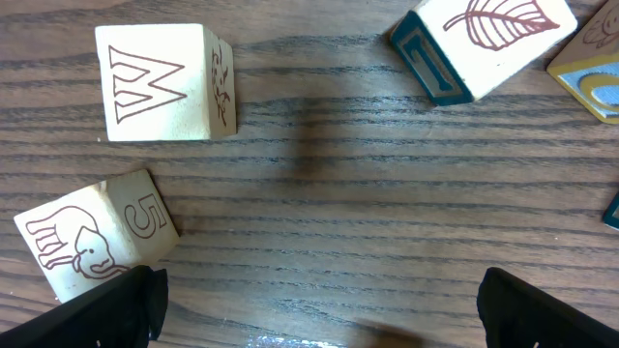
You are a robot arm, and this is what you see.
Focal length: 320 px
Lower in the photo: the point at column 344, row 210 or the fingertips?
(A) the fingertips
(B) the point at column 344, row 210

A

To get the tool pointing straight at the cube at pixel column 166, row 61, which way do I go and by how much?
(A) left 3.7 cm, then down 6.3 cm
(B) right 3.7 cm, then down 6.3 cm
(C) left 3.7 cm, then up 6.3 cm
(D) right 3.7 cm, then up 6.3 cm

C

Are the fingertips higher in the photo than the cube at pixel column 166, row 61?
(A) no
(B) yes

A

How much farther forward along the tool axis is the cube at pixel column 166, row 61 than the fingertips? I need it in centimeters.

1.6 cm

